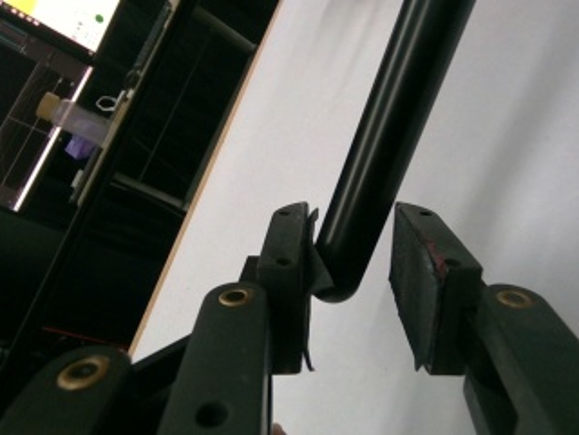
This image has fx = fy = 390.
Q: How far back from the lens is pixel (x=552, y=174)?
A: About 11.3 centimetres
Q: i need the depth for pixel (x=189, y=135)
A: About 166.6 centimetres
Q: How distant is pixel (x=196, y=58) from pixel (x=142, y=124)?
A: About 34.5 centimetres
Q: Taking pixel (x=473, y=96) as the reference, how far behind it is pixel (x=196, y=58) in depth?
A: About 147.0 centimetres
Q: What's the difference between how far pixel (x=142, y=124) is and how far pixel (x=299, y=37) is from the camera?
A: About 123.8 centimetres
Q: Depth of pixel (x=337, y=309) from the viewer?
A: About 17.0 centimetres
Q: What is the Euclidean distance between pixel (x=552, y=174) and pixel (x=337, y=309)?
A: About 9.7 centimetres
